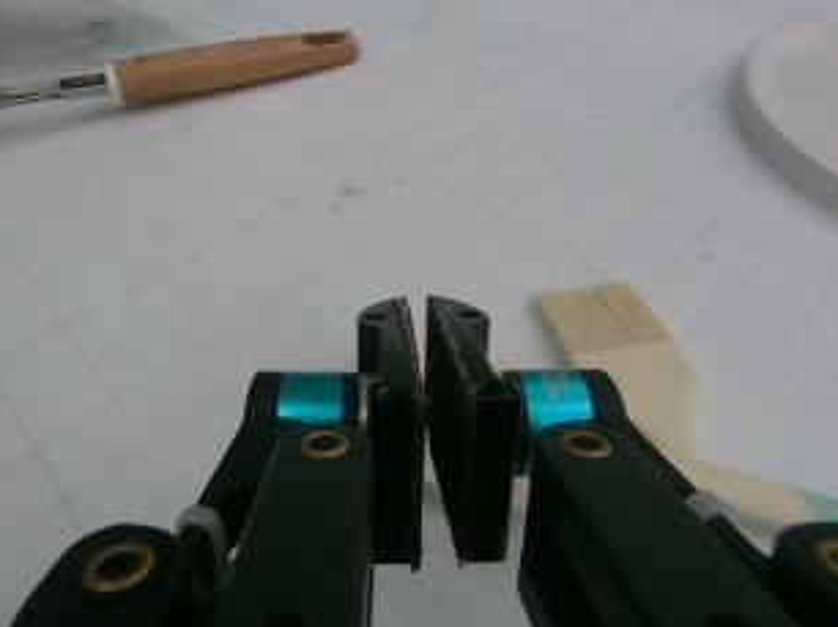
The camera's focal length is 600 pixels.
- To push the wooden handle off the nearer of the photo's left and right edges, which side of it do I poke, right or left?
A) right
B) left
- A
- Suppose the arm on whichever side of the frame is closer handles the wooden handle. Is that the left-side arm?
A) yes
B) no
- A
